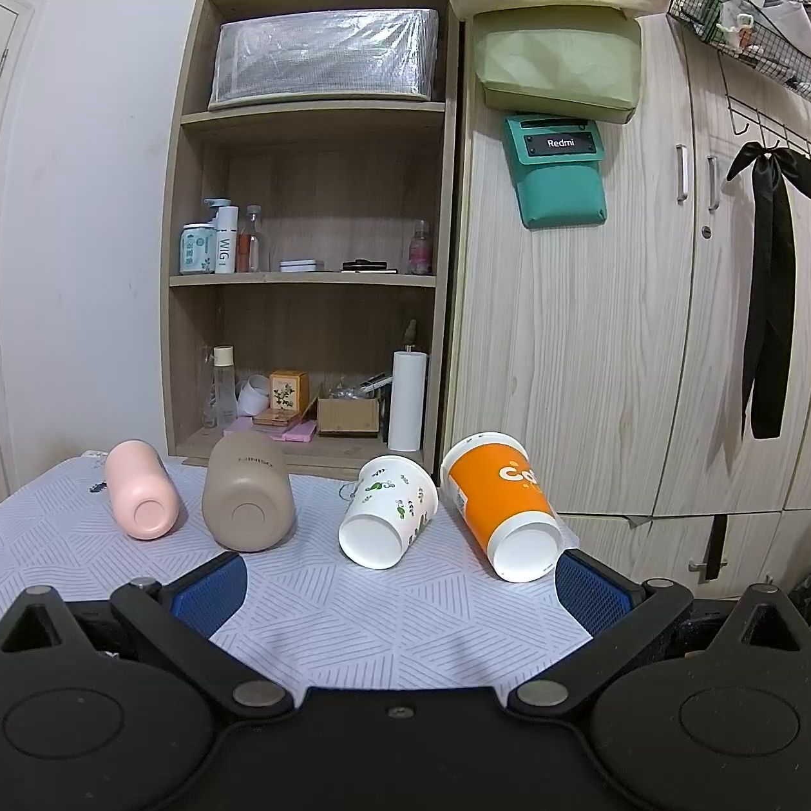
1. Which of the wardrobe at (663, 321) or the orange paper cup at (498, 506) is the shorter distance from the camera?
The orange paper cup
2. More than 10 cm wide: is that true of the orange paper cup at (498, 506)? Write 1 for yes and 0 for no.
0
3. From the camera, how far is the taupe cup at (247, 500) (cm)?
About 34.7 cm
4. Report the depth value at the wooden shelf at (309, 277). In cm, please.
About 73.5 cm
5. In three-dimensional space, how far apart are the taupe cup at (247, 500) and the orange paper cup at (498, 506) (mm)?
About 192 mm
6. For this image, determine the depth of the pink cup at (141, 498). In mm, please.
About 347 mm
